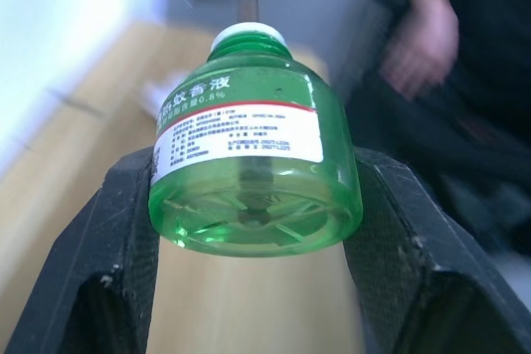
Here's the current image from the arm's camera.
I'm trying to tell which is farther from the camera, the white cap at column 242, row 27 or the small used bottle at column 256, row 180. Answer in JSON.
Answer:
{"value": "white cap"}
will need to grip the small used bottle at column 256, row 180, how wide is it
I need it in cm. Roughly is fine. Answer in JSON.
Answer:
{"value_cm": 4}
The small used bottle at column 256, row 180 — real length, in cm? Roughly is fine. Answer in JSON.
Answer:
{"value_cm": 5}
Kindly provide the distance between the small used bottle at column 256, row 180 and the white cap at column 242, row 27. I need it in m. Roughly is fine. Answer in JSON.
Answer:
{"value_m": 0.05}
